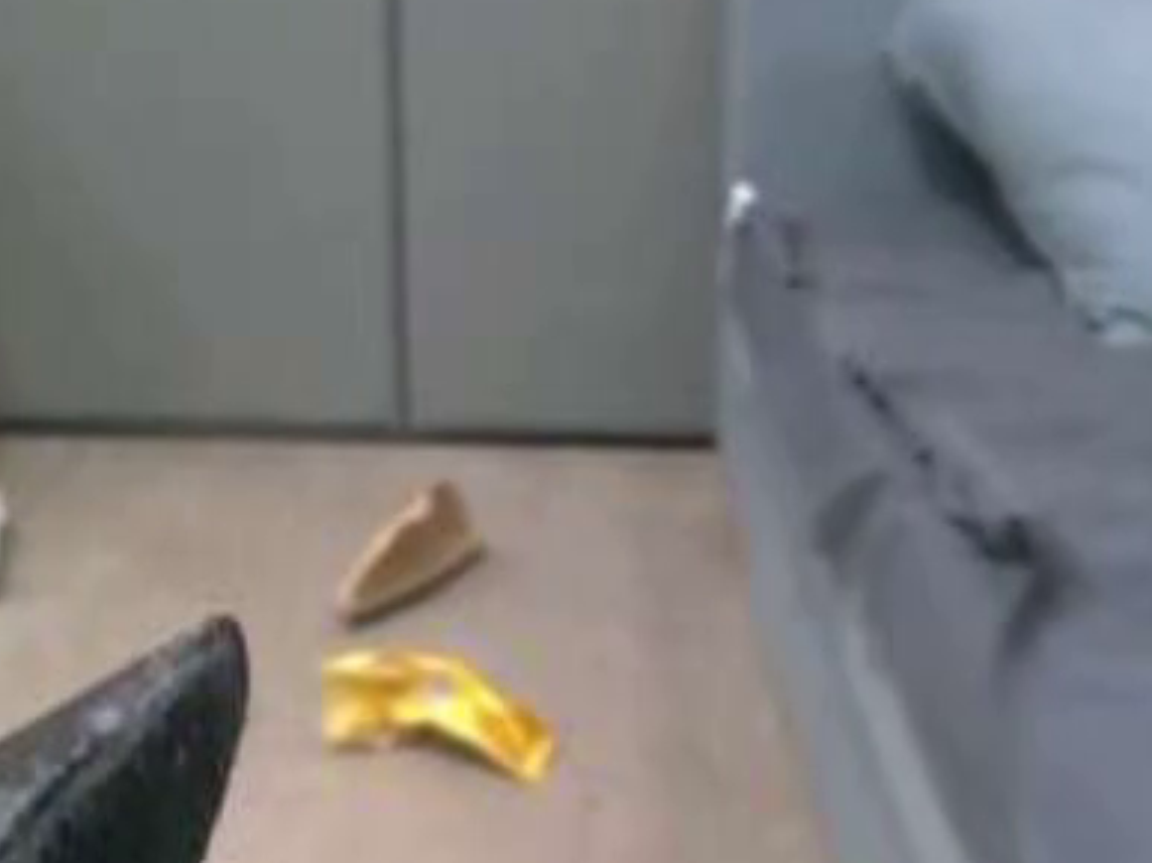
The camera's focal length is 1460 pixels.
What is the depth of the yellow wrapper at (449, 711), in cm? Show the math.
True span ≈ 18.7 cm
Endpoints: (322, 688), (550, 730)
Apparent span = √((550 - 322)² + (730 - 688)²) = 232 px
Distance from the camera = focal length × true span / apparent span = 1460 × 18.7 / 232 = 117.7 cm
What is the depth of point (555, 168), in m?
1.79
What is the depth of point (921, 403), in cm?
86.3
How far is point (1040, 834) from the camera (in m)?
0.53
